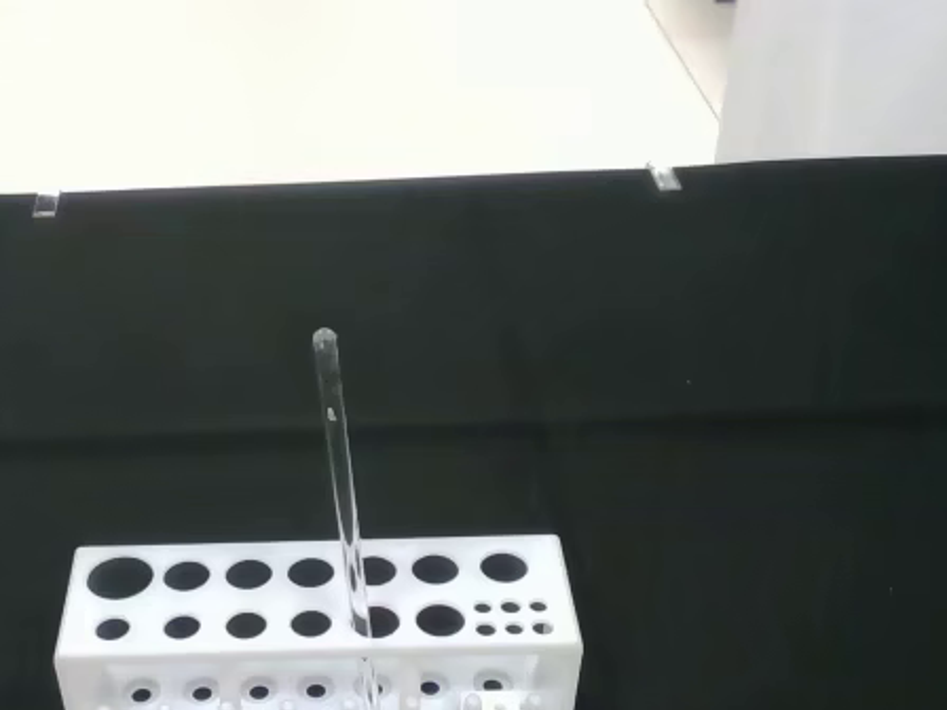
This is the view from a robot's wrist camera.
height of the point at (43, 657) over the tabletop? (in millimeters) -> It's 0 mm up.
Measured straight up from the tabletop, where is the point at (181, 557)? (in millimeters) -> Its height is 88 mm.
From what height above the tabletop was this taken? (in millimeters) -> It's 500 mm up.
